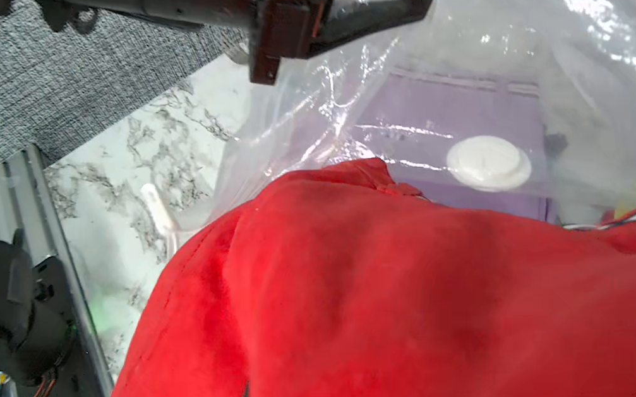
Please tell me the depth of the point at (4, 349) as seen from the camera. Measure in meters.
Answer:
0.359
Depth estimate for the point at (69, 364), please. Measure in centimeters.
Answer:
43.8
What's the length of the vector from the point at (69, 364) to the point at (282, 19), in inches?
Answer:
16.4
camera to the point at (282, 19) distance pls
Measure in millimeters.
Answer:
190
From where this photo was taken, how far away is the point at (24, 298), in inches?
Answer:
14.1
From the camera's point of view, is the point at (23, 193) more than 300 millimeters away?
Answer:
Yes
